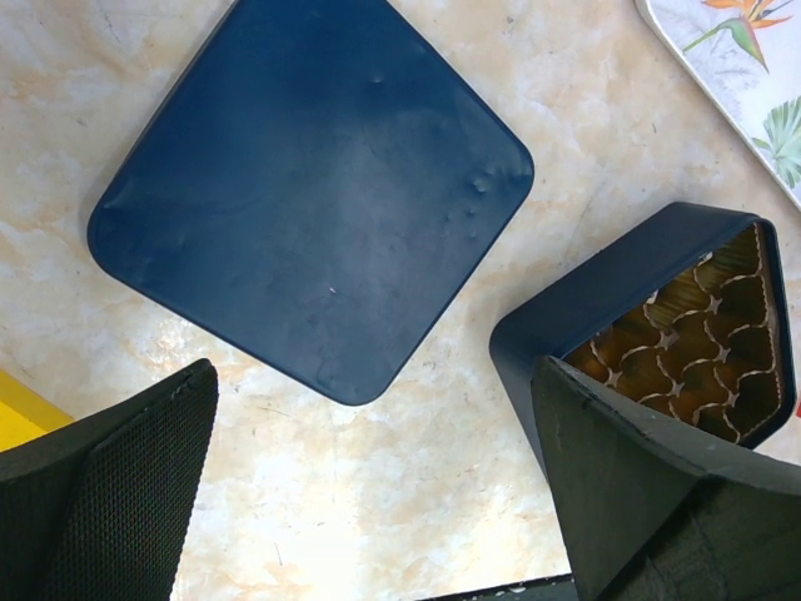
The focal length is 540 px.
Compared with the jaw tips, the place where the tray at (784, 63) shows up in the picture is higher.
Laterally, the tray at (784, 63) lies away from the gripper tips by 11.0 in to the right.
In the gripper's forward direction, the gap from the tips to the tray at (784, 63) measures 10.9 in.
